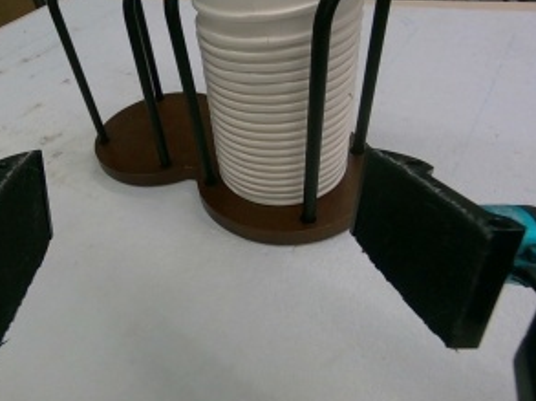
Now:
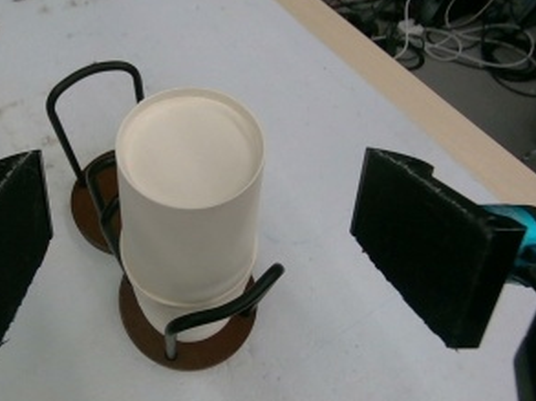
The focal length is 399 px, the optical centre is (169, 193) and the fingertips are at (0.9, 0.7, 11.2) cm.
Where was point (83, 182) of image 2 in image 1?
[104, 137]
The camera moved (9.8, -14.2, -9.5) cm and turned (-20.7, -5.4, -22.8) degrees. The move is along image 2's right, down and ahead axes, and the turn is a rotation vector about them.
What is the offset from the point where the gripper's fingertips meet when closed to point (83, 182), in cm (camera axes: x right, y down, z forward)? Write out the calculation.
Match in image 1: (104, 137)
Lens distortion: small
With the camera's turn undone = (104, 137) rotated by (20.7, 5.4, 22.8) degrees = (196, -37)
Parallax in y = -37 - 182 = -219 px
Pixels from centre = -37 - 193 = -230 px
Depth = (focal length * move down - pixels from centre * move ahead) / parallax = (399 * (-14.2) - (-230) * (-9.5)) / (-219) = (-5665.8 - 2185) / (-219) = -7850.8 / (-219) = 35.8 cm
Right of the camera = (x - centre x) * depth / focal length = (83 - 169) * 35.8 / 399 = -7.7 cm
Down from the camera = (y - centre y) * depth / focal length = (182 - 193) * 35.8 / 399 = -1.0 cm
Offset = (right, down, depth) - fingertips = (-7.7, -1.0, 35.8) - (0.9, 0.7, 11.2) = (-8.6, -1.7, 24.6) cm
If I closed now, would that point be between the fingertips? no
